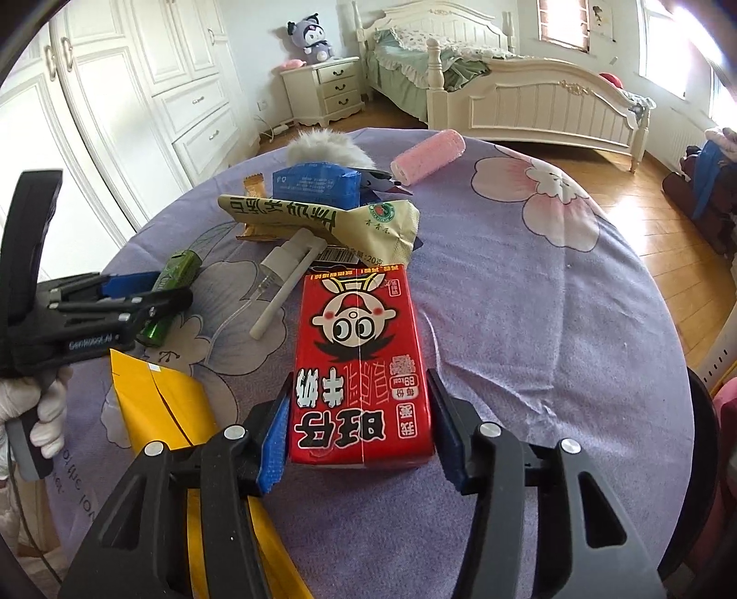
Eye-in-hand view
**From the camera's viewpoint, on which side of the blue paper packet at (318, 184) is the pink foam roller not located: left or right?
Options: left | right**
left

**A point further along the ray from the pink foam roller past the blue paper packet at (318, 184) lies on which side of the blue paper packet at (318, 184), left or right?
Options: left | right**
left

